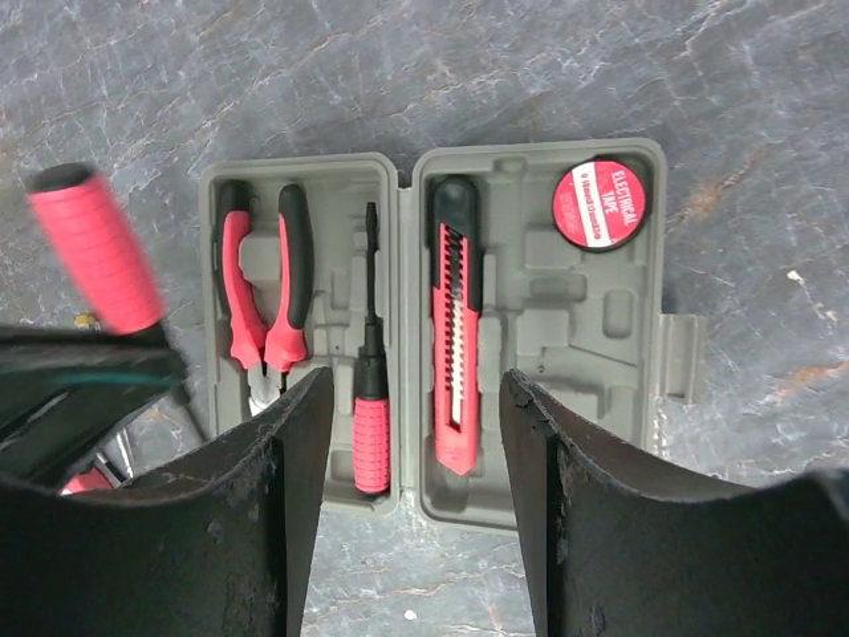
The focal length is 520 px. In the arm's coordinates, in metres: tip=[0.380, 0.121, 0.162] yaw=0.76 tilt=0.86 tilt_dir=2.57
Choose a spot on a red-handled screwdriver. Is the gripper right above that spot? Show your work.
Red-handled screwdriver: at (74, 206)
Where the gripper would land: (483, 338)
Error right in the picture ≈ -0.098 m
Error up in the picture ≈ 0.053 m
Picture right, in the arm's axes = (cos(yaw), sin(yaw)) = (cos(0.76), sin(0.76)) = (0.725, 0.689)
Picture up, in the arm's axes = (-sin(yaw), cos(yaw)) = (-0.689, 0.725)
Move = error right × picture right + error up × picture up = -0.098 × (0.725, 0.689) + 0.053 × (-0.689, 0.725) = (-0.108, -0.029) m
Goal = tip + move = (0.380, 0.121) + (-0.108, -0.029) = (0.272, 0.092) m
Length of the move = √((-0.108)² + (-0.029)²) = 0.112 m
Lined up (within 0.02 m)? 0.112 ≥ 0.02, so no
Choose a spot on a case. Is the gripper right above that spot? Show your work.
Case: at (571, 317)
Where the gripper would land: (483, 338)
Error right in the picture ≈ 0.045 m
Error up in the picture ≈ 0.011 m
Picture right, in the arm's axes = (cos(yaw), sin(yaw)) = (cos(0.76), sin(0.76)) = (0.725, 0.689)
Picture up, in the arm's axes = (-sin(yaw), cos(yaw)) = (-0.689, 0.725)
Move = error right × picture right + error up × picture up = 0.045 × (0.725, 0.689) + 0.011 × (-0.689, 0.725) = (0.025, 0.039) m
Goal = tip + move = (0.380, 0.121) + (0.025, 0.039) = (0.405, 0.160) m
Length of the move = √(0.025² + 0.039²) = 0.046 m
Lined up (within 0.02 m)? 0.046 ≥ 0.02, so no
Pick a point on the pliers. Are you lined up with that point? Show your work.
Pliers: at (267, 352)
Where the gripper would land: (483, 338)
Error right in the picture ≈ -0.124 m
Error up in the picture ≈ -0.009 m
Picture right, in the arm's axes = (cos(yaw), sin(yaw)) = (cos(0.76), sin(0.76)) = (0.725, 0.689)
Picture up, in the arm's axes = (-sin(yaw), cos(yaw)) = (-0.689, 0.725)
Move = error right × picture right + error up × picture up = -0.124 × (0.725, 0.689) + (-0.009) × (-0.689, 0.725) = (-0.084, -0.092) m
Goal = tip + move = (0.380, 0.121) + (-0.084, -0.092) = (0.296, 0.029) m
Length of the move = √((-0.084)² + (-0.092)²) = 0.125 m
Lined up (within 0.02 m)? 0.125 ≥ 0.02, so no
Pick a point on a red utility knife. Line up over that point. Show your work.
Red utility knife: at (455, 205)
Where the gripper would land: (483, 338)
Error right in the picture ≈ -0.012 m
Error up in the picture ≈ 0.070 m
Picture right, in the arm's axes = (cos(yaw), sin(yaw)) = (cos(0.76), sin(0.76)) = (0.725, 0.689)
Picture up, in the arm's axes = (-sin(yaw), cos(yaw)) = (-0.689, 0.725)
Move = error right × picture right + error up × picture up = -0.012 × (0.725, 0.689) + 0.070 × (-0.689, 0.725) = (-0.057, 0.042) m
Goal = tip + move = (0.380, 0.121) + (-0.057, 0.042) = (0.323, 0.163) m
Length of the move = √((-0.057)² + 0.042²) = 0.071 m
Lined up before moving (within 0.02 m)? 0.071 ≥ 0.02, so no
